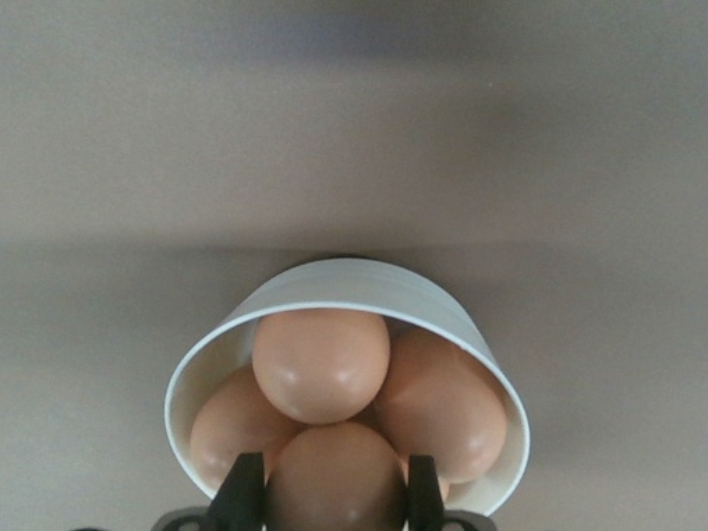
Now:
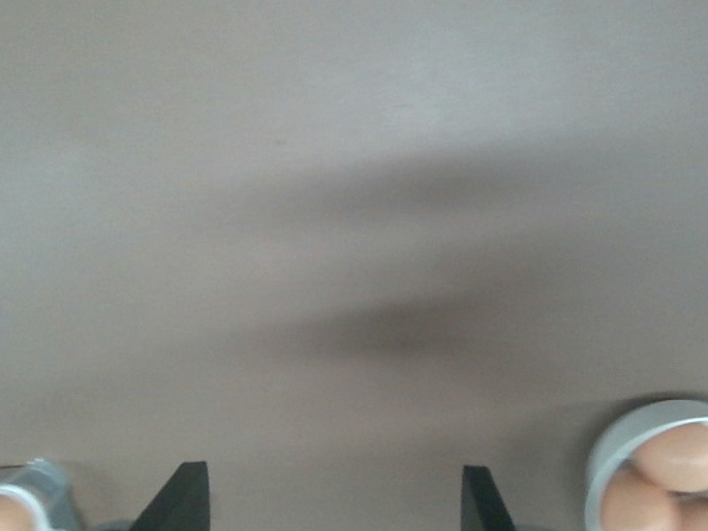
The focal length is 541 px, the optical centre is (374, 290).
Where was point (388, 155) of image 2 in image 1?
out of view
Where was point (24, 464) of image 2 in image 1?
out of view
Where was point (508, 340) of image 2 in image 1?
[48, 116]
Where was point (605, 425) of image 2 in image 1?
[248, 287]
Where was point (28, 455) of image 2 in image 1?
out of view
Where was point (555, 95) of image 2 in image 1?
out of view
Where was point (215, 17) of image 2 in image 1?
out of view
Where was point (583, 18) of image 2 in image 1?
out of view
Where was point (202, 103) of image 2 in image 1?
out of view
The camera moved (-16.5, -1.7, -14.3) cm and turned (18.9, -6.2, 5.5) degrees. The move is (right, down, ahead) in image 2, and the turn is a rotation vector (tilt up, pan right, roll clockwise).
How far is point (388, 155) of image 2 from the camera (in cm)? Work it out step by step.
Same point in image 1: out of view, so can't triangulate
Depth by eye: about 30.6 cm
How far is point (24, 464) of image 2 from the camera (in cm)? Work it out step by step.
Same point in image 1: out of view, so can't triangulate
Depth by eye: about 39.9 cm
